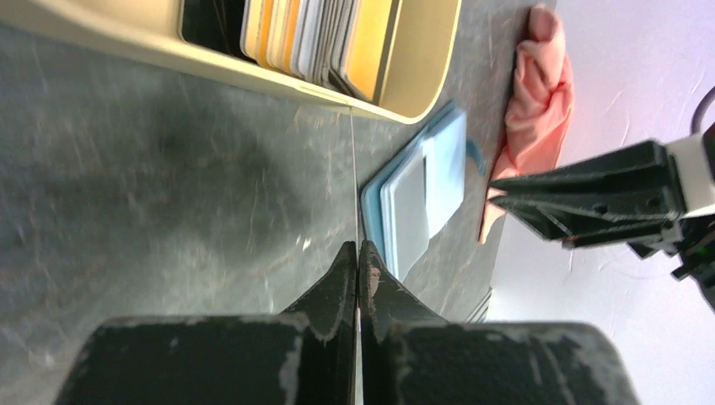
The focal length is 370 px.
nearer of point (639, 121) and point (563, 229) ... point (563, 229)
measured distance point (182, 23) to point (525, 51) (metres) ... 0.46
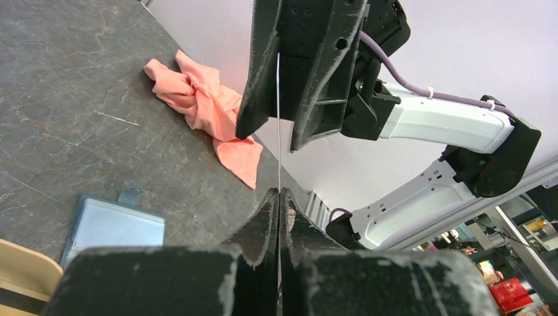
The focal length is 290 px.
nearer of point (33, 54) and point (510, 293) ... point (33, 54)
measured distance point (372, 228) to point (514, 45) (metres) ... 0.51
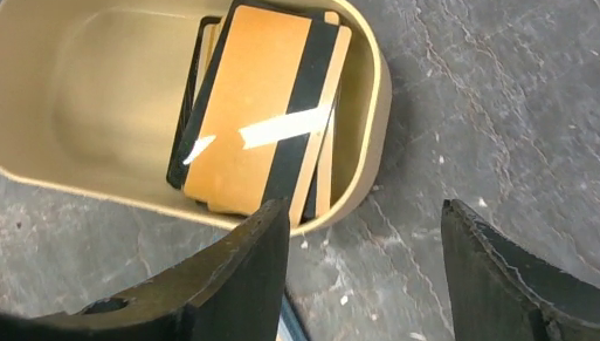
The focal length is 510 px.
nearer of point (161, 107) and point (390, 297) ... point (390, 297)
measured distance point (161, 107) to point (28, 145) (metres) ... 0.07
